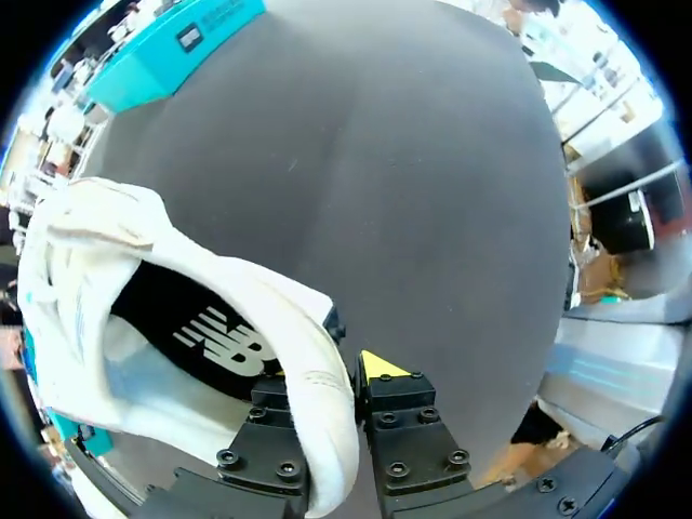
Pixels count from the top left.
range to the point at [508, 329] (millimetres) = 183
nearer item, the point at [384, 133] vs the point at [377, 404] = point at [377, 404]
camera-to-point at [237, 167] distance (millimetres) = 203
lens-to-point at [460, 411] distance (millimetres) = 176
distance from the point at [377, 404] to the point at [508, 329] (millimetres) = 194
